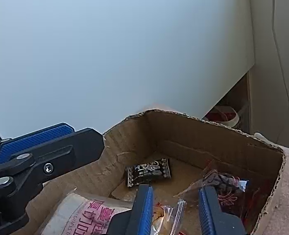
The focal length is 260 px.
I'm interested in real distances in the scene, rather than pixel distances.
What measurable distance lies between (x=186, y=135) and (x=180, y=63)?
0.749 feet

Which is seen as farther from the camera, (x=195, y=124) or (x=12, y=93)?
(x=12, y=93)

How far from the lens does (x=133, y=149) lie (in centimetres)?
28.4

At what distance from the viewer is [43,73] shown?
283 mm

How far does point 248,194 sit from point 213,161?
63mm

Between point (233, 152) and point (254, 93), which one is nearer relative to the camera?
point (233, 152)

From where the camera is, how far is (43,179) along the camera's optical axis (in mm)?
109

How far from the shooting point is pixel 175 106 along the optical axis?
0.47 metres

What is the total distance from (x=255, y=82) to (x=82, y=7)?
22.17 inches

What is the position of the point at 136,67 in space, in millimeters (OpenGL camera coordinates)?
(-12, 77, -384)

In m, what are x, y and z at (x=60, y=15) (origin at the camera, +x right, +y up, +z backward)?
(-0.102, 0.121, -0.277)

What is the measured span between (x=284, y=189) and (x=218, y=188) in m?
0.08

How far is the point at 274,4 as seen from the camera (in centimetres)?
51.6

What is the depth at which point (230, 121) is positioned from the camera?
67.5 centimetres

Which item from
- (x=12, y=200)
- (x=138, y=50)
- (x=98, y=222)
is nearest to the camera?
(x=12, y=200)

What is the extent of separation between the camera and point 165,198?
245 mm

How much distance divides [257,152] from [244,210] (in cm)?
4.9

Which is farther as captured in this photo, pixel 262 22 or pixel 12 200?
pixel 262 22

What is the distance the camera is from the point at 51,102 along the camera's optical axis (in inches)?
11.80

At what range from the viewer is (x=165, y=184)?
258 millimetres

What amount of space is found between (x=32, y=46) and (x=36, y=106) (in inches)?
2.78

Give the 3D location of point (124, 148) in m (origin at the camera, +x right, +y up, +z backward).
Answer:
(-0.022, -0.033, -0.277)

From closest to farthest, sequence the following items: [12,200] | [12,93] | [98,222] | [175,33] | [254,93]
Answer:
[12,200], [98,222], [12,93], [175,33], [254,93]
